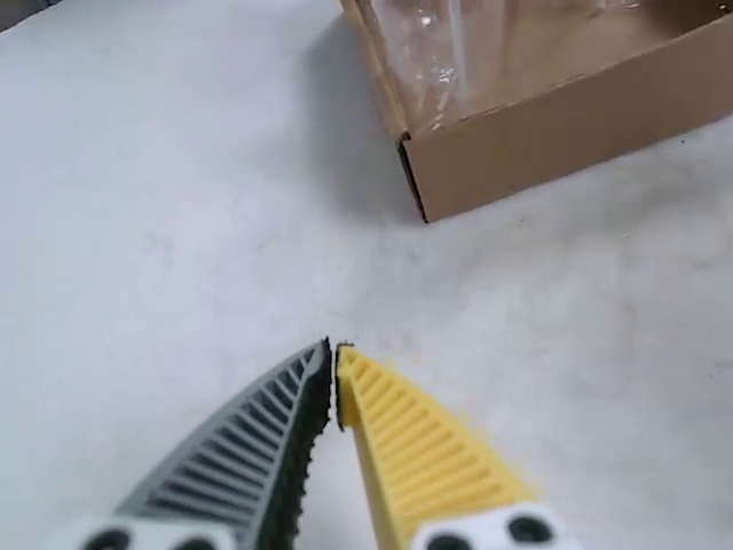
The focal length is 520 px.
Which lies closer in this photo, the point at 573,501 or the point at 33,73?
the point at 573,501

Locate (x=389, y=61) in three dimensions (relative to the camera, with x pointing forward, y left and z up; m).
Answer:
(0.235, -0.010, 0.098)

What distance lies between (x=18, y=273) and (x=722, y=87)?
1.007ft

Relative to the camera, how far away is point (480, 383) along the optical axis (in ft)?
0.559

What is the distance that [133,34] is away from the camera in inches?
13.19

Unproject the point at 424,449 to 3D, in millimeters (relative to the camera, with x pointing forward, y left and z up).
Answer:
(95, -10, -32)

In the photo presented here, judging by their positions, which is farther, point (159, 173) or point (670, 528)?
point (159, 173)

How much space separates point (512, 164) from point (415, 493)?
129 mm

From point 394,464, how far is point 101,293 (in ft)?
0.623

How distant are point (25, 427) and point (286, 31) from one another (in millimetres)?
235

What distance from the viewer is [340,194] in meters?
0.225

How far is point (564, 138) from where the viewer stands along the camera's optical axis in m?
0.177

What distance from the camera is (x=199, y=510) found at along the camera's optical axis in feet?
0.261

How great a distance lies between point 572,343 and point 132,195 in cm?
21.6

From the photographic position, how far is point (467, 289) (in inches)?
7.39

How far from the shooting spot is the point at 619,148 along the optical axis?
18.9cm

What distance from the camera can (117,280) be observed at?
0.235 metres

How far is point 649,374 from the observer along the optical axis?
158mm

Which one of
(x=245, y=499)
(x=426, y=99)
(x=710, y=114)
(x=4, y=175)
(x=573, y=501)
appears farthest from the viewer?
(x=4, y=175)

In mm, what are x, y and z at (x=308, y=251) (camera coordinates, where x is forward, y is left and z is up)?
(215, 25, 11)

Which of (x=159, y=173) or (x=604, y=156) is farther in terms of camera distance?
(x=159, y=173)

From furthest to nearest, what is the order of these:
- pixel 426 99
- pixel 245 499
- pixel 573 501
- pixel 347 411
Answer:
pixel 426 99 → pixel 573 501 → pixel 347 411 → pixel 245 499

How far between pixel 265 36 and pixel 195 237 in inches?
5.34
